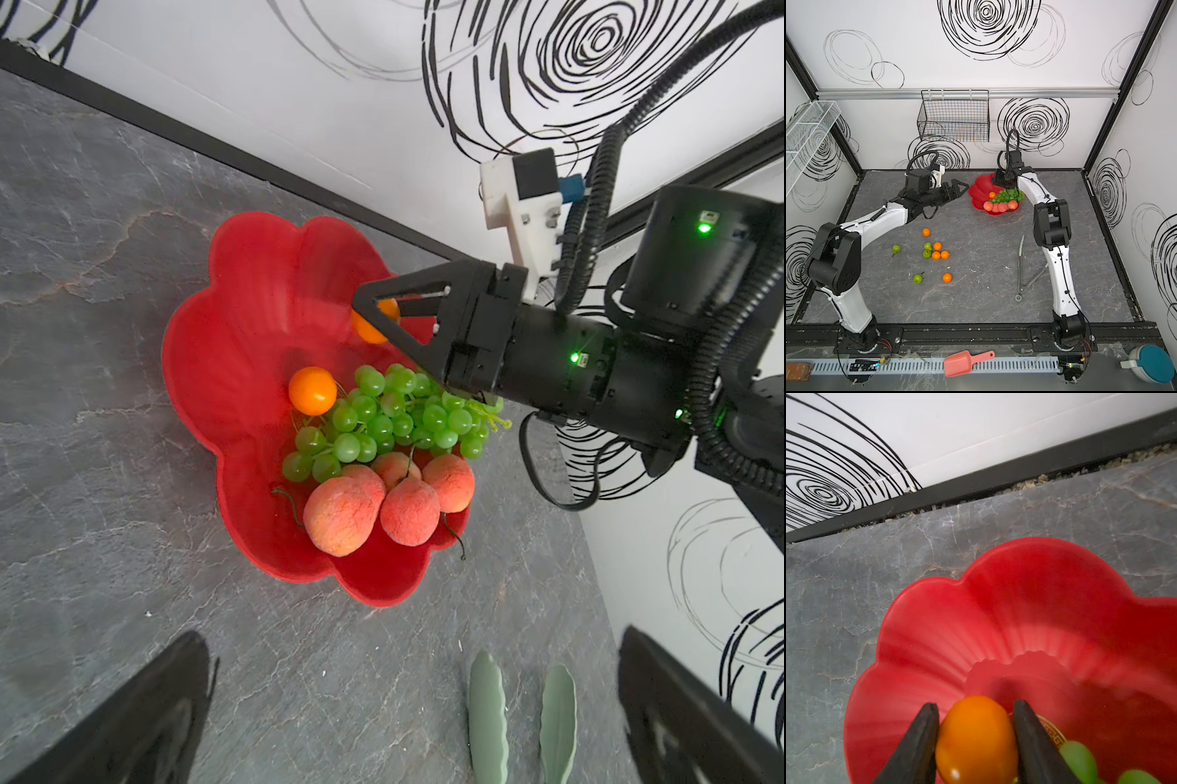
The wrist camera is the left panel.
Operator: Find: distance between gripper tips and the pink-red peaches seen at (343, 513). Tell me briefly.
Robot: approx 0.160 m
